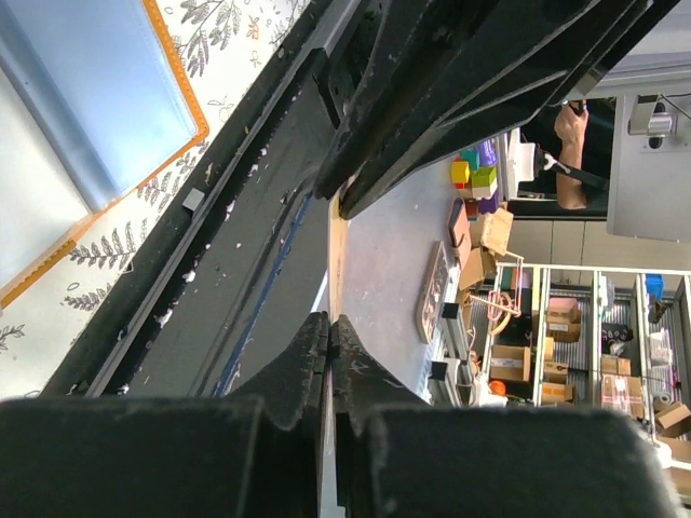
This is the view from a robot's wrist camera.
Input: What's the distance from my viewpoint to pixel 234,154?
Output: Its depth is about 276 millimeters.
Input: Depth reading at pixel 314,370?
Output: 94 millimeters or so.
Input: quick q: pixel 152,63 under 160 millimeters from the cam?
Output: no
